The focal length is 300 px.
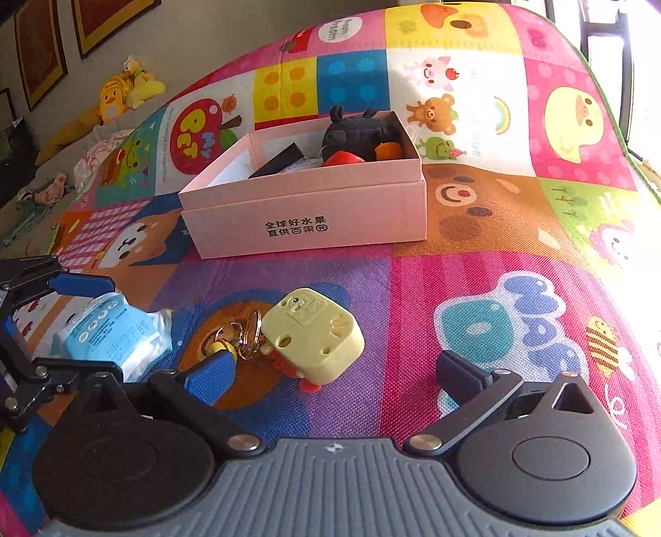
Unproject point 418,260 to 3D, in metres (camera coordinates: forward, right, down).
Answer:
(0.220, 0.062, -0.014)

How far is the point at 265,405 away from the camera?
0.499 feet

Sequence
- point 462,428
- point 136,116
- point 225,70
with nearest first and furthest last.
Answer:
1. point 462,428
2. point 225,70
3. point 136,116

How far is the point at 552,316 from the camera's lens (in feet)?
0.506

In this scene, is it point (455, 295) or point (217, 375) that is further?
point (455, 295)

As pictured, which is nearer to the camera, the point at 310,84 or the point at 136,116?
the point at 310,84

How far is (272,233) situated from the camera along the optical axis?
0.797ft

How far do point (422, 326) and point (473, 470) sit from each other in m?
0.134

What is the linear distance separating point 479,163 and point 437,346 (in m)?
0.311

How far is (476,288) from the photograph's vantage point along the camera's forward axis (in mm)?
186

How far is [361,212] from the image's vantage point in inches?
8.77

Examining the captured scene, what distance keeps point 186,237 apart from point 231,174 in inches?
3.46

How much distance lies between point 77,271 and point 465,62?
611 millimetres

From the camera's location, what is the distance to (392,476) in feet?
0.152

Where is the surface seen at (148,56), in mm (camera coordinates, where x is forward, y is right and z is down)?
(1014, -914, -1096)

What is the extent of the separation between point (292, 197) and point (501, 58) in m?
0.368

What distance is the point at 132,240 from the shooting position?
0.344 metres

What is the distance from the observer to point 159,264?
28.1cm

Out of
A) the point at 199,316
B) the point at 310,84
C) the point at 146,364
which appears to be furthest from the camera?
the point at 310,84

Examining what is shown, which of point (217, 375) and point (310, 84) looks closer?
point (217, 375)

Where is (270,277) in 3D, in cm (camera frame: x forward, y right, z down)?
(23.4, -4.8, -0.1)

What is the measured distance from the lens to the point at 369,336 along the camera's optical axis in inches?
6.98

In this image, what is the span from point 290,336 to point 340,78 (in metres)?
0.373
